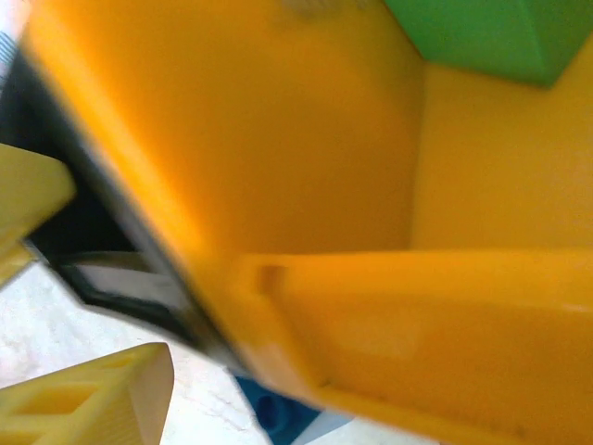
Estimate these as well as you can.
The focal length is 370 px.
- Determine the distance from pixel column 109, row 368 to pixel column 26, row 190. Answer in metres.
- I get 0.076 metres.
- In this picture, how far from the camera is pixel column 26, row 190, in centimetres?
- Roughly 11.7 centimetres.
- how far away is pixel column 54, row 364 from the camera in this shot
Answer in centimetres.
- 22.6 centimetres, roughly.
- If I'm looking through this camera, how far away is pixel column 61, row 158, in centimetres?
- Estimated at 13.2 centimetres.
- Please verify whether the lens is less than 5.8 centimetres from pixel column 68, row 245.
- no
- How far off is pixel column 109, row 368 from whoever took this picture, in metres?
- Somewhere near 0.075 metres.
